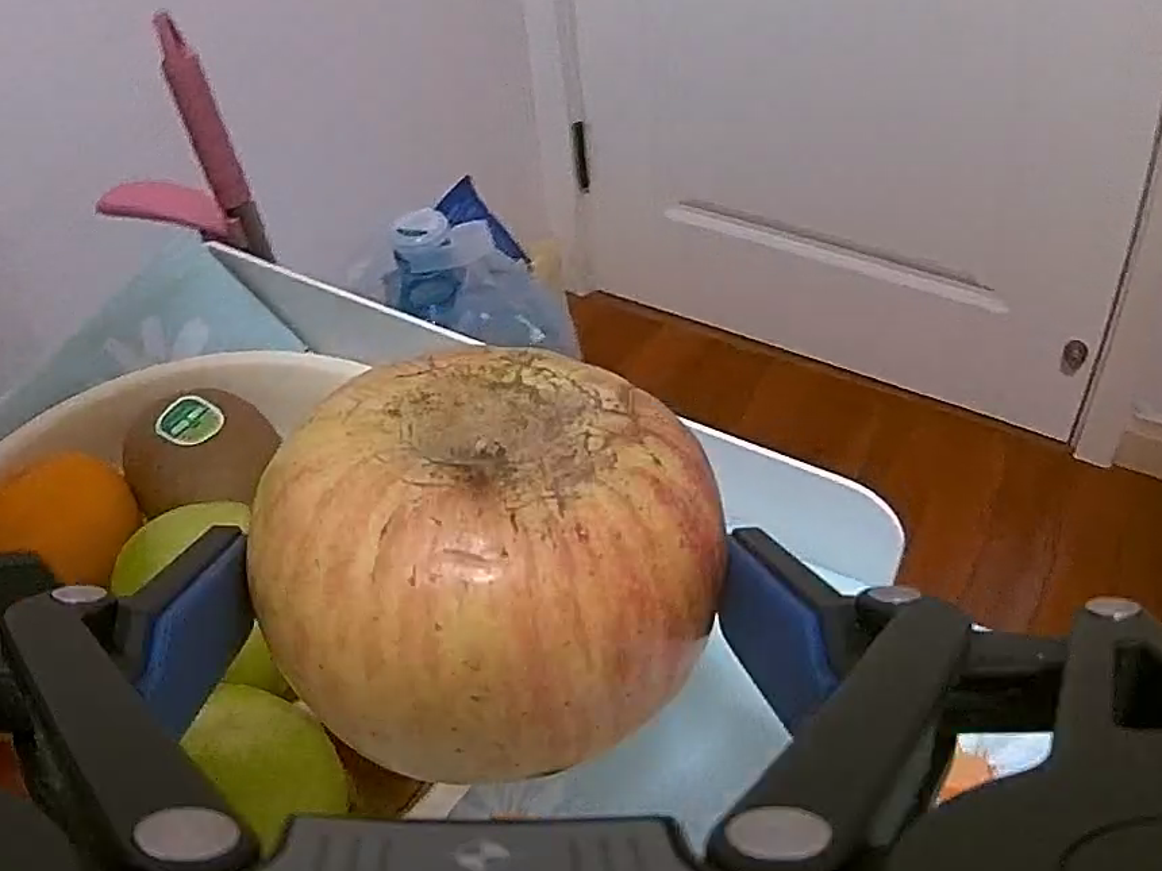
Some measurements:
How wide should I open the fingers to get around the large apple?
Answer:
6.0 cm
